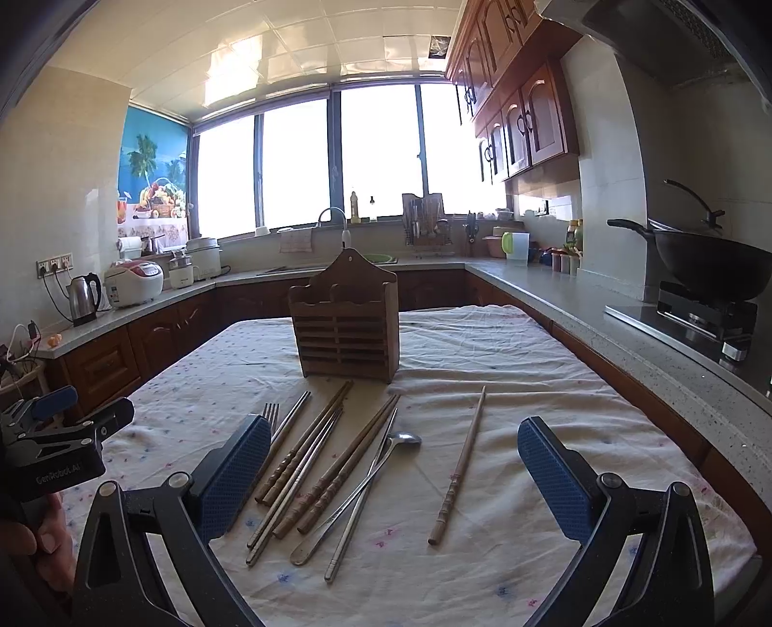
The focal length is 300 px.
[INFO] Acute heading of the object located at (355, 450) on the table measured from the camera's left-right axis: 38 degrees
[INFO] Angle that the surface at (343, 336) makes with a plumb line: 0 degrees
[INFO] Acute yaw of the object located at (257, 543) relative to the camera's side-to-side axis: 78 degrees
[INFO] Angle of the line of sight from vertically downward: 75 degrees
